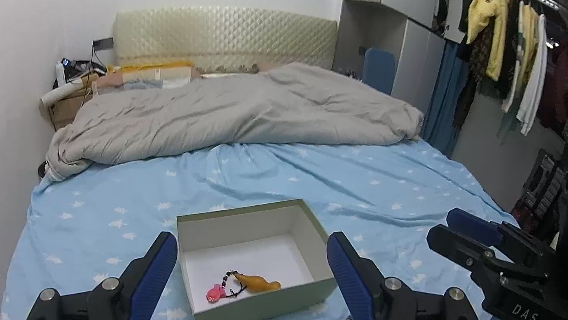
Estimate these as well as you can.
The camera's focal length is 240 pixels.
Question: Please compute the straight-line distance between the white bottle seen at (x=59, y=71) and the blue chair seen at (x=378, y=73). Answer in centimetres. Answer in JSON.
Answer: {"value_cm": 232.2}

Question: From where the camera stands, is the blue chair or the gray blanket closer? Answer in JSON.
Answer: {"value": "gray blanket"}

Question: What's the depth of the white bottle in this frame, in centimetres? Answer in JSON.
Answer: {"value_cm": 111.6}

